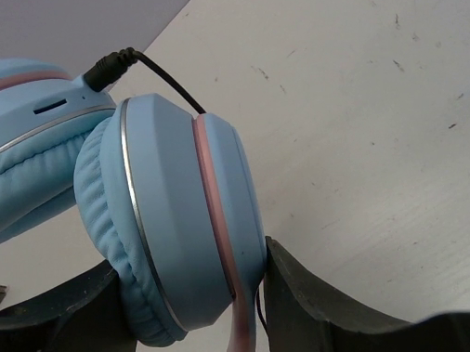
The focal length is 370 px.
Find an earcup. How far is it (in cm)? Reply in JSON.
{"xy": [102, 193], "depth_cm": 10.6}
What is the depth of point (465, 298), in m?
0.206
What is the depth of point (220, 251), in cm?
10.8
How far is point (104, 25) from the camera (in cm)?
50.9
